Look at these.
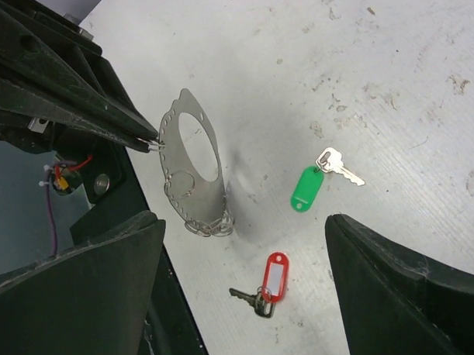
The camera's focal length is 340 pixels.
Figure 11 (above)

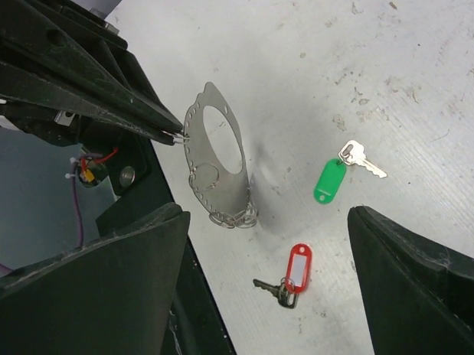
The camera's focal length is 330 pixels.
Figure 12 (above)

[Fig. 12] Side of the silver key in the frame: right.
